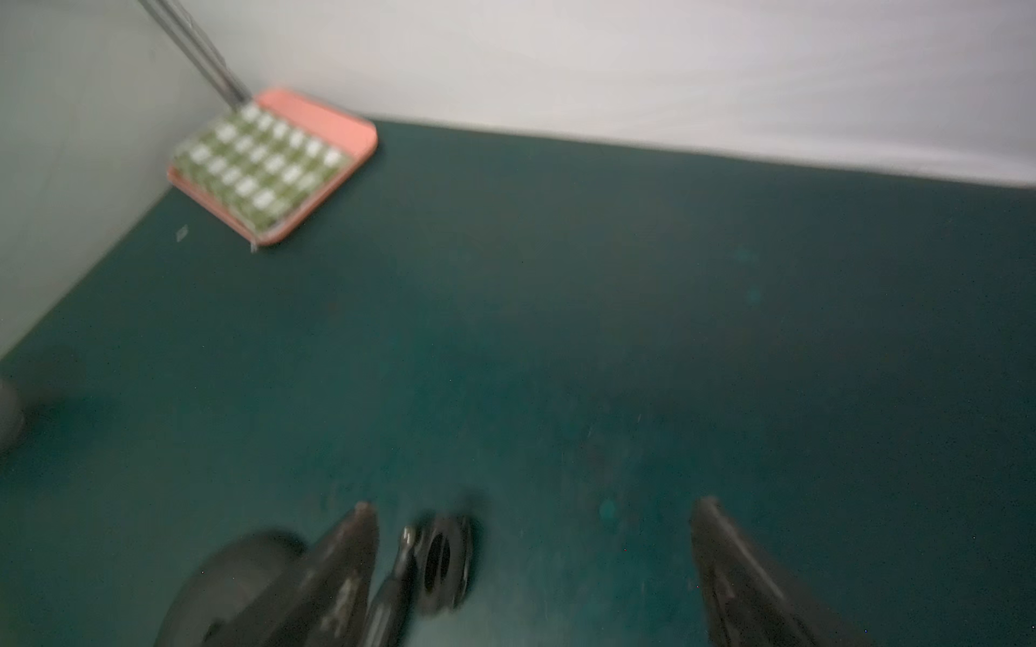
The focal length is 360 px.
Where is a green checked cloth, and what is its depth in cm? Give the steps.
Position in the image: (253, 160)
Opposite edges: (224, 205), (289, 123)
Size in the image = sqrt((289 - 224)^2 + (205 - 123)^2) = 105 px
Actual size ≈ 16.2 cm
Depth = focal length * actual size / size in the image = 360 * 16.2 / 105 = 55.5 cm
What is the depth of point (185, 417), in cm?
37.7
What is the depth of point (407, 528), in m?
0.291
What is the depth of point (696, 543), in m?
0.093
